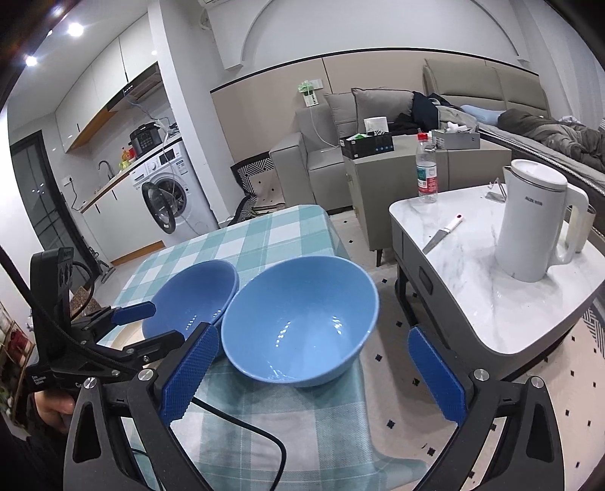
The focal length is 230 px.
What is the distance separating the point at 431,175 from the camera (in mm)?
615

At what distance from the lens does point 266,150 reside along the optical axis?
76.45 inches

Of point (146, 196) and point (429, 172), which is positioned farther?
point (146, 196)

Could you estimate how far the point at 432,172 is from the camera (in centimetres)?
61.1

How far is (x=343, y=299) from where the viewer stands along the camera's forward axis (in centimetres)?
28.0

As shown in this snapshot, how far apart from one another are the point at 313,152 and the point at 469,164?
126.3 centimetres

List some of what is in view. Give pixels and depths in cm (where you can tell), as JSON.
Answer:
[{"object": "marble side table", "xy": [492, 287], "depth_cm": 36.4}, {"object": "water bottle", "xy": [426, 170]}, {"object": "knife", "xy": [441, 234], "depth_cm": 53.1}, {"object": "darker bowl", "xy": [193, 298], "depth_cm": 35.7}, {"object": "lighter bowl", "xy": [299, 321], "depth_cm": 30.3}, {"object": "white kettle", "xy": [537, 223]}]

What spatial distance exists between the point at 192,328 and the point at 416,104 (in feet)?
5.587

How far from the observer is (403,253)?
67.2 centimetres

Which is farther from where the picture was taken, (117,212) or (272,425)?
(117,212)

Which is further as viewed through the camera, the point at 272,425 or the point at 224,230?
the point at 224,230

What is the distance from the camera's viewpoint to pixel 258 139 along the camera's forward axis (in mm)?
1871

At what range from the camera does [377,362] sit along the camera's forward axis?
0.678 metres

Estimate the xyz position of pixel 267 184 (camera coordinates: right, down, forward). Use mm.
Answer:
(-442, -749, 2143)

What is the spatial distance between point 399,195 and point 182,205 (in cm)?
163.4

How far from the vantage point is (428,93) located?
59.37 inches

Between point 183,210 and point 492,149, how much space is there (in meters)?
2.060

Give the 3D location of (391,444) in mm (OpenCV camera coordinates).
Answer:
(209, 493, 451)
